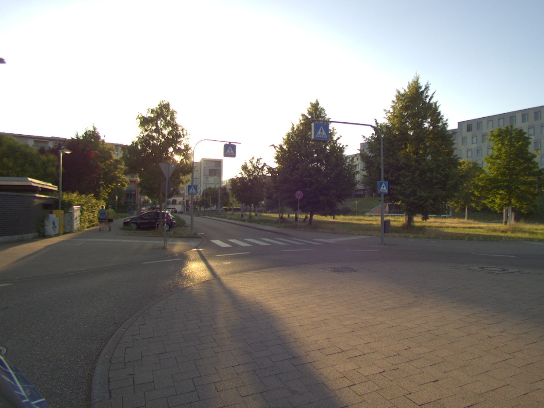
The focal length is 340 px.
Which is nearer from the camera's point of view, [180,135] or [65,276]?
[65,276]

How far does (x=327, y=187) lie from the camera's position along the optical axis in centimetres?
2834

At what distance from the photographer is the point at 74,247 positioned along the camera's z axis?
13.8 metres

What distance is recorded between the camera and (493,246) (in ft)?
53.5

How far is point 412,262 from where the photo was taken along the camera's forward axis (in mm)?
10614

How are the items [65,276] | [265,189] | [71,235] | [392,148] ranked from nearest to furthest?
1. [65,276]
2. [71,235]
3. [392,148]
4. [265,189]

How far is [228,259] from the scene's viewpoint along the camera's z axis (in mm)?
12582

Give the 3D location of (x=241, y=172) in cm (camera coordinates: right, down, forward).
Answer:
(-423, -430, 4738)

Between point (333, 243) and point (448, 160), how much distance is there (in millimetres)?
9891

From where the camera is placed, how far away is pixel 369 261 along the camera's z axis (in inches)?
437

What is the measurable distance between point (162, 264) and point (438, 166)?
18.7 m

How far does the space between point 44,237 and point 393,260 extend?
1607 centimetres

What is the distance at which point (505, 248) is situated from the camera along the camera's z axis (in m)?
15.7

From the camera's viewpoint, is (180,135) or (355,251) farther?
(180,135)

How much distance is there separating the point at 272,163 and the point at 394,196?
10.7 metres

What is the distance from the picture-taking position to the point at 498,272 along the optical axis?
8.45 meters

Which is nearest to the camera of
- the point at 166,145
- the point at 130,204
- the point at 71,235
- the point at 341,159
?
the point at 71,235

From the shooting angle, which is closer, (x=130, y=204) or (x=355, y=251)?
(x=355, y=251)

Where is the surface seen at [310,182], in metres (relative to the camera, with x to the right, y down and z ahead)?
(3.22, -1.75, 28.06)

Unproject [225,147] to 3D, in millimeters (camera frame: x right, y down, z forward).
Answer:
(-2986, -3558, 22013)

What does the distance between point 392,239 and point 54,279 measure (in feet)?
55.1

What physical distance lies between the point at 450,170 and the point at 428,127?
3551mm

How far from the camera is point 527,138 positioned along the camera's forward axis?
26.0m
